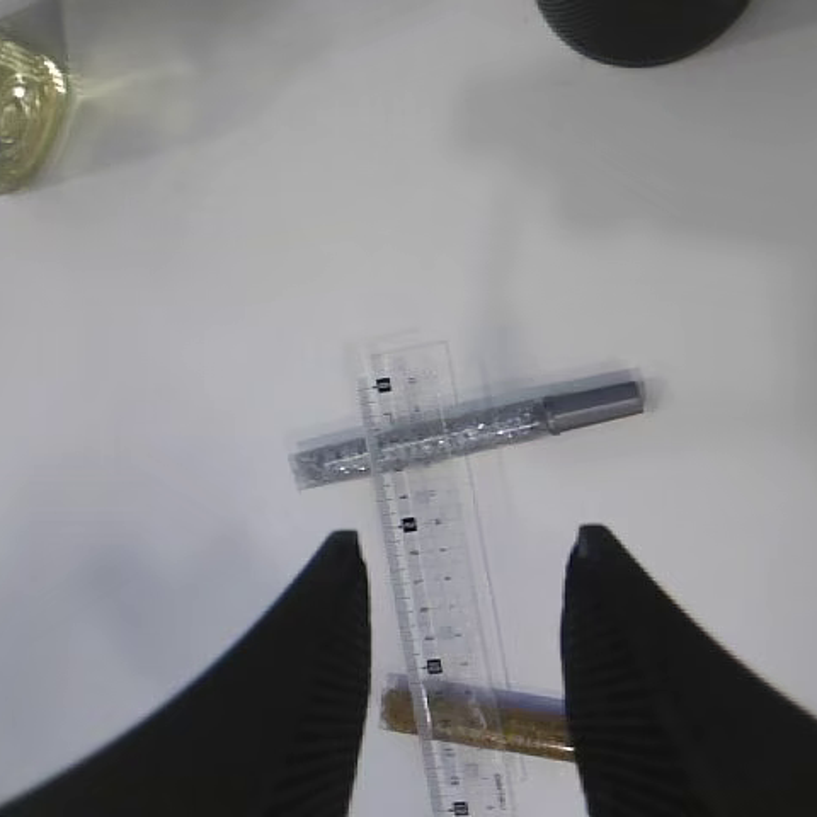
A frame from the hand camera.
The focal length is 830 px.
How far does the hand need to go straight ahead to be even with the ruler at (424,494) in meters?
About 0.164 m along the axis.

pointing line of jaws within 0.05 m of the ruler at (424,494)
no

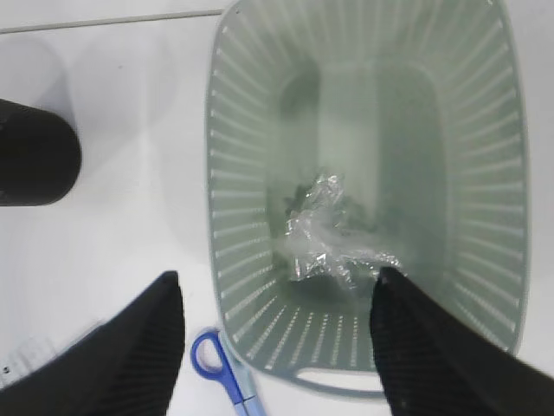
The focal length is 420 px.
How far does the hand need to go straight ahead to be even with the grey-green woven basket at (235,173) in meters?
About 0.148 m along the axis.

pointing line of jaws within 0.015 m of the grey-green woven basket at (235,173)
no

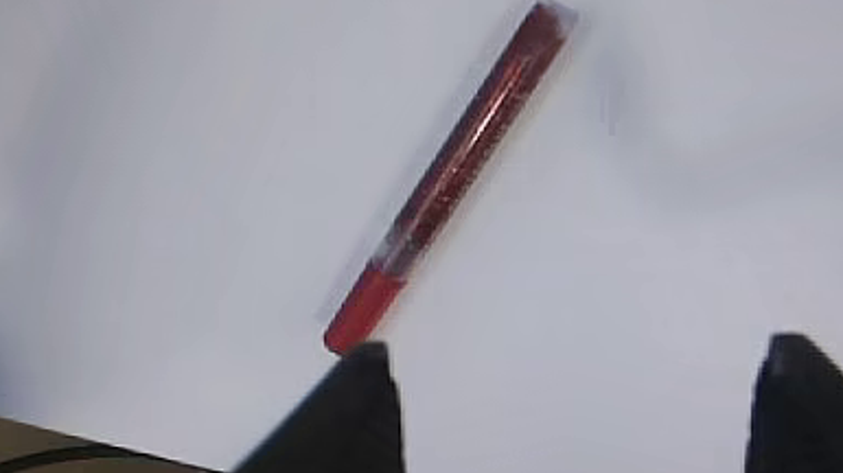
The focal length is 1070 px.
How far does the hand need to go straight ahead to be even with the red pen at (454,178) in meters?
About 0.197 m along the axis.

